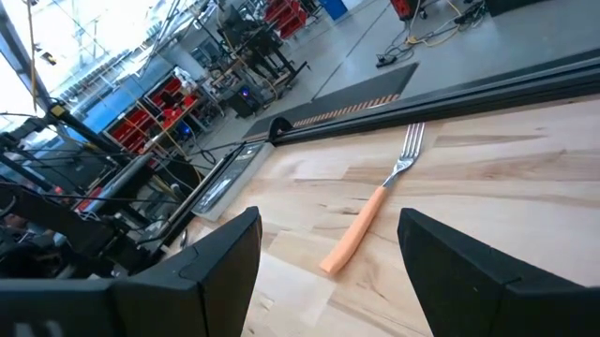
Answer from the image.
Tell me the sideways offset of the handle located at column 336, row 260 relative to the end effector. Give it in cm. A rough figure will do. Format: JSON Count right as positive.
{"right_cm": 2}
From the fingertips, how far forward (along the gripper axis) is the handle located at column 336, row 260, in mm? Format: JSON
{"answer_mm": 151}
